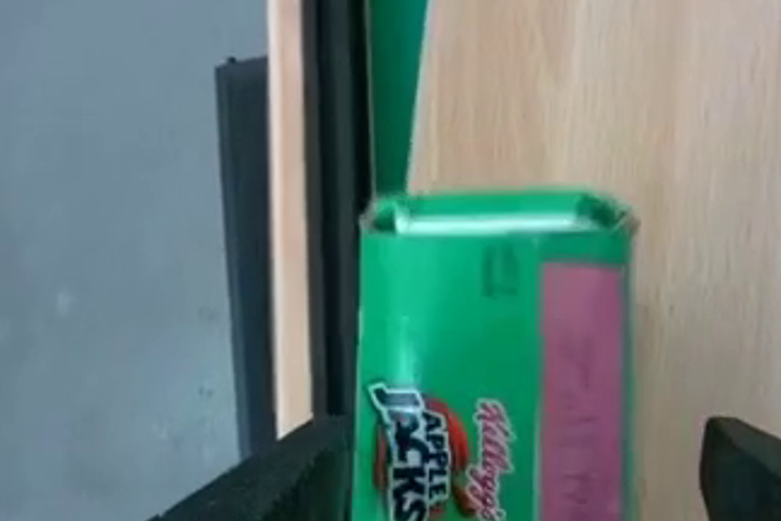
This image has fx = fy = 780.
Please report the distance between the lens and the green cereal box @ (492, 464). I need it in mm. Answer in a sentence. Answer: From the lens, the green cereal box @ (492, 464) is about 105 millimeters away.
